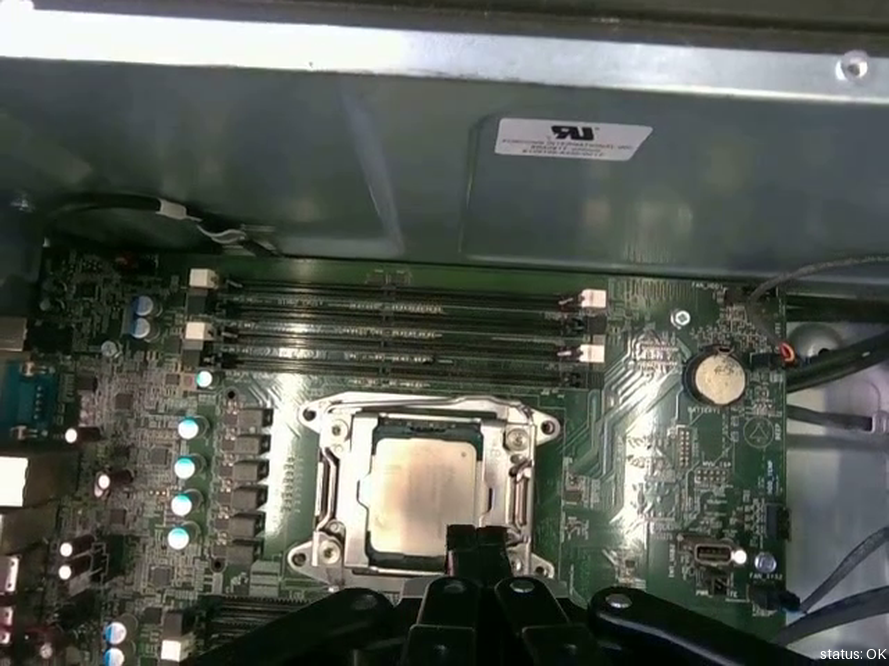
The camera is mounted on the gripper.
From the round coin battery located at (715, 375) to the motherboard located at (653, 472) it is 0.05 metres.
